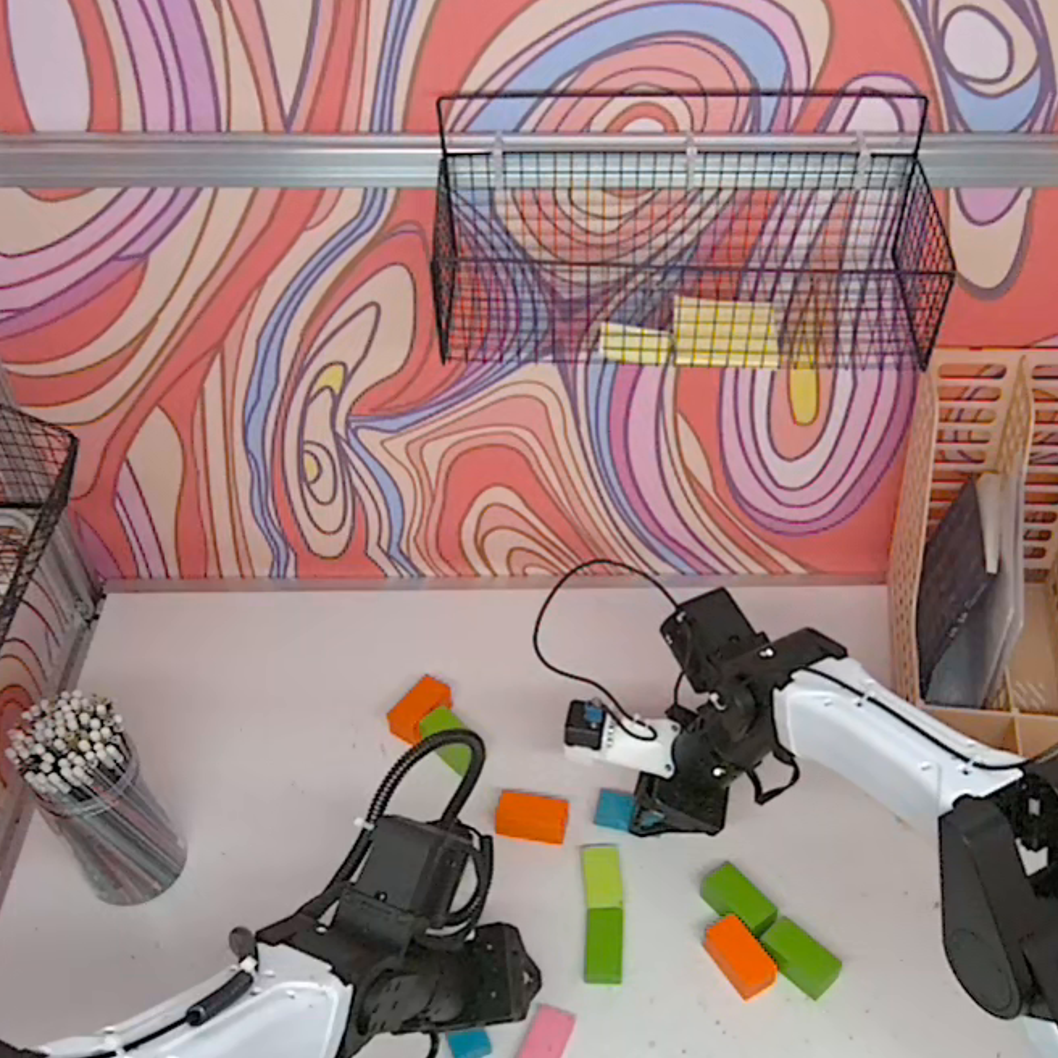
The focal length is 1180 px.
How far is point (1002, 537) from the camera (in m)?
1.00
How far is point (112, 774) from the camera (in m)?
0.88
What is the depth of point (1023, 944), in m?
0.64
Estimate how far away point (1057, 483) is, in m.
1.13
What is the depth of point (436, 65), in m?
0.88
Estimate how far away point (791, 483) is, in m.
1.19
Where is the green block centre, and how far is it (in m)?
(602, 933), 0.973 m
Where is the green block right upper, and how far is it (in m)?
(728, 889), 0.988 m
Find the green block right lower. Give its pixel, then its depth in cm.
(808, 965), 94.0 cm
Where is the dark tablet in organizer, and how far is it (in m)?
(970, 629), 1.063 m
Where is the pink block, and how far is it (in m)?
(545, 1034), 0.921 m
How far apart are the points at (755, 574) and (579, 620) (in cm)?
44.4
